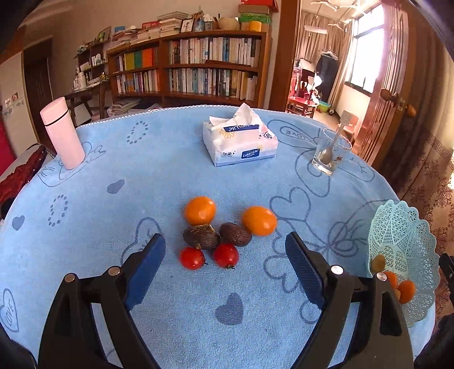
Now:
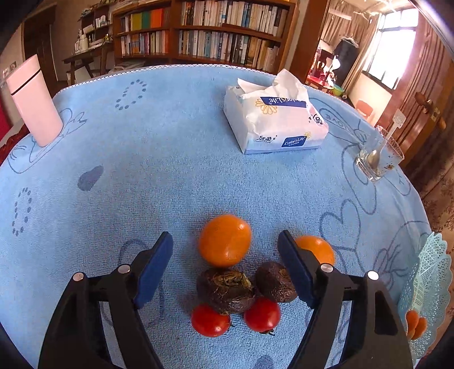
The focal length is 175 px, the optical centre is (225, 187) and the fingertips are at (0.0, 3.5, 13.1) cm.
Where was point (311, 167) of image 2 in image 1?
[265, 169]
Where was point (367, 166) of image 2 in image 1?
[320, 163]
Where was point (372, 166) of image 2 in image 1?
[324, 162]
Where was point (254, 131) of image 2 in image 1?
[219, 150]
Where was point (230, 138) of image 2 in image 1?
[207, 157]
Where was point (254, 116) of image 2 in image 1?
[219, 141]
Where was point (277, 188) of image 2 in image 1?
[237, 184]
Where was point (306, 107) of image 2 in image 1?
[258, 128]
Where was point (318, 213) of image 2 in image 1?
[268, 197]
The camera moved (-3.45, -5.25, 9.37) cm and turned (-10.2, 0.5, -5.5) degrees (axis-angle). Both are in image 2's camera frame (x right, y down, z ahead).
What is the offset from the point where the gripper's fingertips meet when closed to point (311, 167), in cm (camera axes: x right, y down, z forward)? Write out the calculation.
Same point in image 1: (265, 169)
Lens distortion: too large to triangulate
Depth by eye ≈ 20.1 cm
Right of the camera ≈ 11.0 cm
Down from the camera ≈ -2.5 cm
Offset = (right, down, depth) - fingertips = (11.0, -2.5, 20.1) - (0.0, 3.5, 13.1) = (11.0, -6.0, 7.0) cm
Between the fingers? no
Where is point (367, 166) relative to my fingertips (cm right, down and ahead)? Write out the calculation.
Same point in image 1: (320, 163)
Lens distortion: too large to triangulate
Depth by eye ≈ 21.6 cm
Right of the camera ≈ 23.3 cm
Down from the camera ≈ -3.5 cm
Offset = (right, down, depth) - fingertips = (23.3, -3.5, 21.6) - (0.0, 3.5, 13.1) = (23.3, -7.0, 8.5) cm
Between the fingers? no
